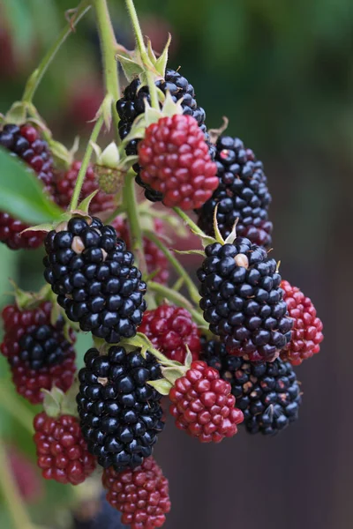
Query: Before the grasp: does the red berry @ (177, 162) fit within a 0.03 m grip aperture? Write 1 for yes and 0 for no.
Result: 1
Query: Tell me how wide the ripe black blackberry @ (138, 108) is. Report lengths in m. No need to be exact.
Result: 0.02 m
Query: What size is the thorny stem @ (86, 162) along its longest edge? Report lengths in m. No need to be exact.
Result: 0.02 m
